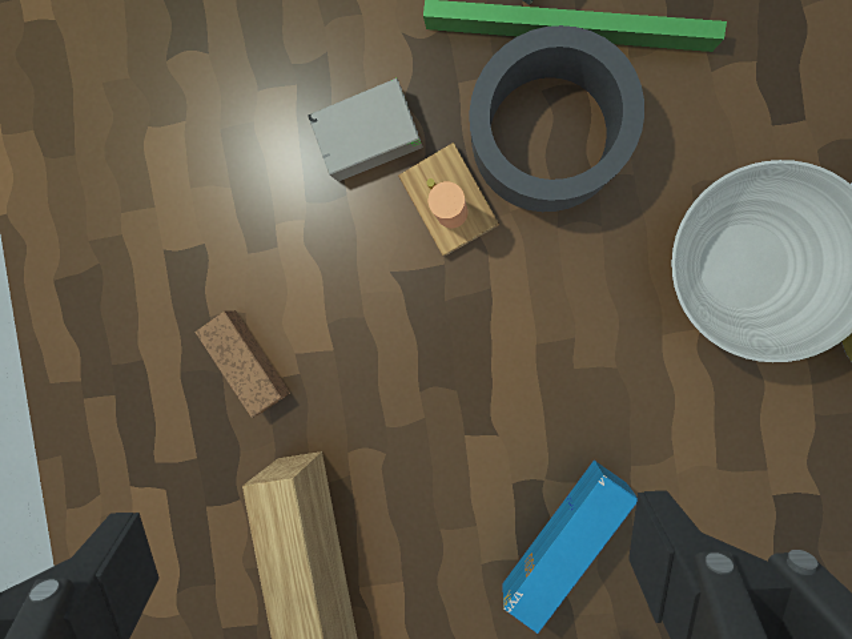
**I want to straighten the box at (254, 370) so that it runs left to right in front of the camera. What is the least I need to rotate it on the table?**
Approx. 56°.

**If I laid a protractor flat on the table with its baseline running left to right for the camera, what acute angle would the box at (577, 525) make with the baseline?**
Approx. 55°.

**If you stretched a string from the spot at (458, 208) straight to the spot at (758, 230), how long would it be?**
Approx. 19.6 cm.

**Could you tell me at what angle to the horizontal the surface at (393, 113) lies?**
Approx. 0°.

